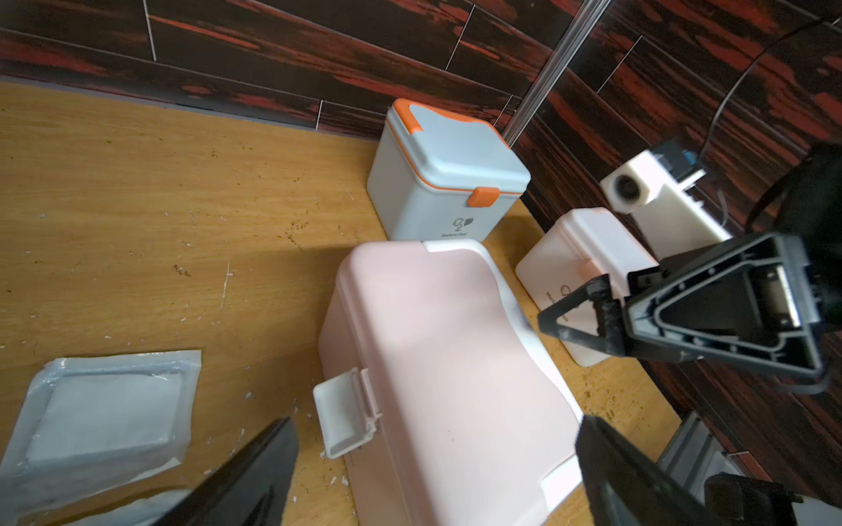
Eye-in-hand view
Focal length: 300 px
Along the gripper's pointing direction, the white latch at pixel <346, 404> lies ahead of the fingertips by 8.3 cm.
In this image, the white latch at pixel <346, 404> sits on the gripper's left.
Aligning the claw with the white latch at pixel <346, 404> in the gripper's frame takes 6.0 cm to the left and 8.7 cm down.
